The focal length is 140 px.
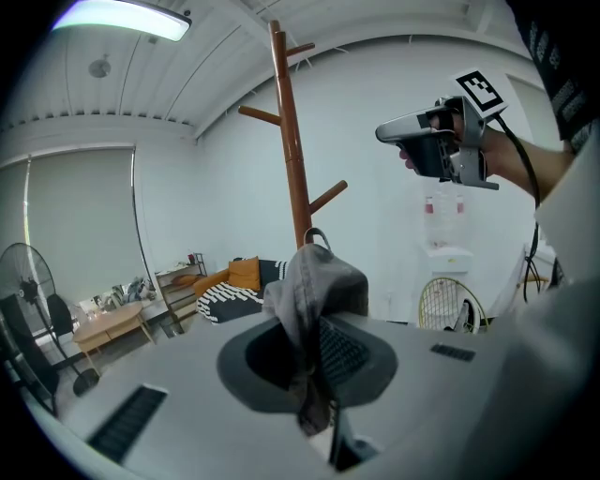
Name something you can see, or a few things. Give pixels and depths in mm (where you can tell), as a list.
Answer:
- peg [328, 197]: 254 mm
- grey cap [319, 280]

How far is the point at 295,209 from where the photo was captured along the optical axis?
0.815ft

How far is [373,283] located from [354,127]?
4.296 ft

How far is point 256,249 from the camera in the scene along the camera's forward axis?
1642 mm

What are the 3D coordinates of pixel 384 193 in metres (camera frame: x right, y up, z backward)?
(0.630, 0.348, -0.947)

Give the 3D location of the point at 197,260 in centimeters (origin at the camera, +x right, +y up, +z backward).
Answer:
(-144.3, -28.4, -170.7)

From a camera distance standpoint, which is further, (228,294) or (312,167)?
(228,294)

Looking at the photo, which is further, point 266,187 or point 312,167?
point 266,187

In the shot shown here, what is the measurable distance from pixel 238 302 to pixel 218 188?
5.077ft

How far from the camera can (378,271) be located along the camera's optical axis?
1.058 metres

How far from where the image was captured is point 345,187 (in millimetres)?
254

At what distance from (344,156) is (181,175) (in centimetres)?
226.9

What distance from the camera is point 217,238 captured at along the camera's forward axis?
1.942 metres

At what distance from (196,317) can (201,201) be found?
1.692 metres

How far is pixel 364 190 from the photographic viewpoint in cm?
101.7

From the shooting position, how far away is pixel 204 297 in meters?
1.328

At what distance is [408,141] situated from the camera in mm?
150
